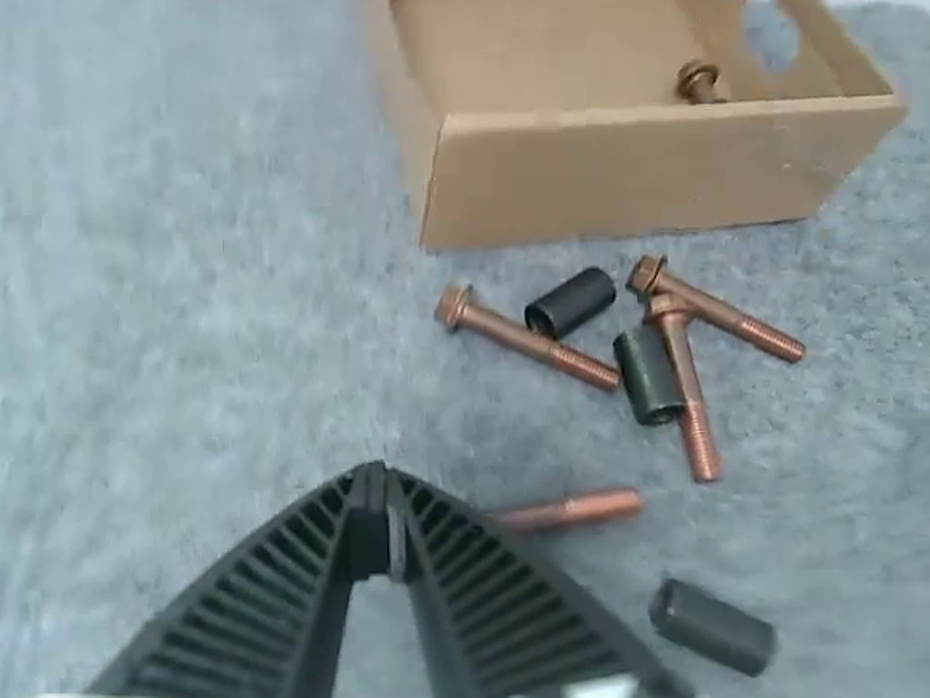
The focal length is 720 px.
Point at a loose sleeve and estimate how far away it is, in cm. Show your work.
Position in the image: (714, 625)
Edge pixels: (699, 654), (725, 602)
Size in the image = √((725 - 699)² + (654 - 602)²) = 58 px
Physical size ≈ 1.8 cm
Distance = focal length · physical size / size in the image = 720 · 1.8 / 58 = 22.3 cm
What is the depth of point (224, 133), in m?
0.32
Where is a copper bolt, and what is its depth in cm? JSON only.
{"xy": [569, 509], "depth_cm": 24.2}
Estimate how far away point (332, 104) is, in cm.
34.1
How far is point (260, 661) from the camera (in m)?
0.09
